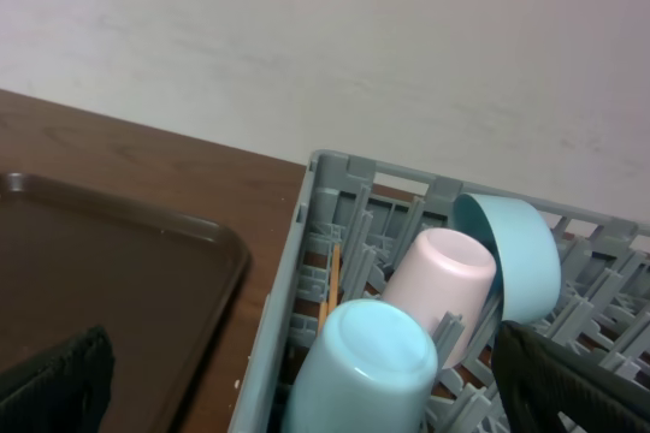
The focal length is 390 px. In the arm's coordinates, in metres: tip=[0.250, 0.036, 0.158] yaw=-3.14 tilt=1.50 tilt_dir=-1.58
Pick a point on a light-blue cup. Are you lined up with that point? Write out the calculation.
Light-blue cup: pixel (366, 373)
Going straight down, the gripper lands: below the image
Offset right in the image ≈ 0.042 m
Offset up in the image ≈ 0.050 m
Image right, in the arm's axes = (cos(yaw), sin(yaw)) = (cos(-3.14), sin(-3.14)) = (-1.000, -0.002)
Image up, in the arm's axes = (-sin(yaw), cos(yaw)) = (0.002, -1.000)
Move = offset right × image right + offset up × image up = 0.042 × (-1.000, -0.002) + 0.050 × (0.002, -1.000) = (-0.042, -0.050) m
New position = tip + move = (0.250, 0.036) + (-0.042, -0.050) = (0.208, -0.014) m
Length of the move = √((-0.042)² + (-0.050)²) = 0.065 m
Lined up (within 0.02 m)? 0.065 ≥ 0.02, so no
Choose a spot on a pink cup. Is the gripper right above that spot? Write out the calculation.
Pink cup: pixel (438, 284)
Going straight down, the gripper lands: below the image
Offset right in the image ≈ 0.108 m
Offset up in the image ≈ 0.139 m
Image right, in the arm's axes = (cos(yaw), sin(yaw)) = (cos(-3.14), sin(-3.14)) = (-1.000, -0.002)
Image up, in the arm's axes = (-sin(yaw), cos(yaw)) = (0.002, -1.000)
Move = offset right × image right + offset up × image up = 0.108 × (-1.000, -0.002) + 0.139 × (0.002, -1.000) = (-0.108, -0.139) m
New position = tip + move = (0.250, 0.036) + (-0.108, -0.139) = (0.142, -0.103) m
Length of the move = √((-0.108)² + (-0.139)²) = 0.176 m
Lined up (within 0.02 m)? 0.176 ≥ 0.02, so no
